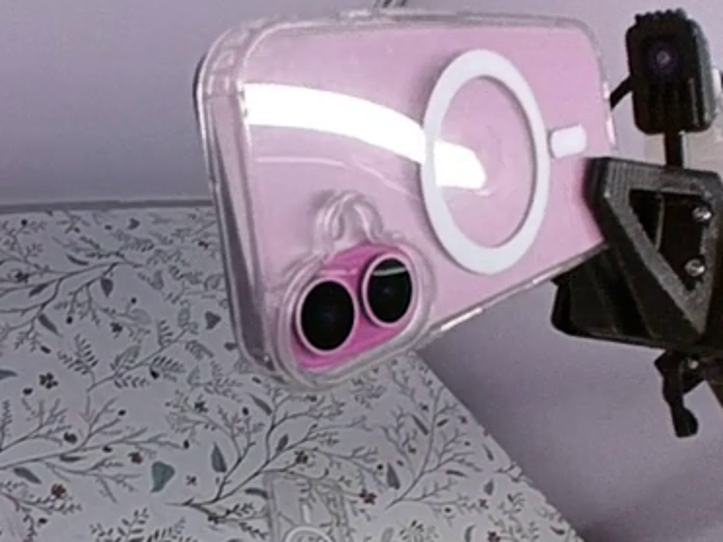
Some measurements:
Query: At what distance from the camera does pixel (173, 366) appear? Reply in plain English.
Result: Approximately 60 centimeters.
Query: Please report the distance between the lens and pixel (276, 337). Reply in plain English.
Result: Roughly 12 centimeters.
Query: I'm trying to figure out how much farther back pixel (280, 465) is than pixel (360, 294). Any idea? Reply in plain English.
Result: My estimate is 44 centimeters.
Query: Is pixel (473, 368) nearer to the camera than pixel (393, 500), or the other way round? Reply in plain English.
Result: Closer: pixel (393, 500)
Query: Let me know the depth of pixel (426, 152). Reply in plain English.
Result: 15 centimeters, roughly.
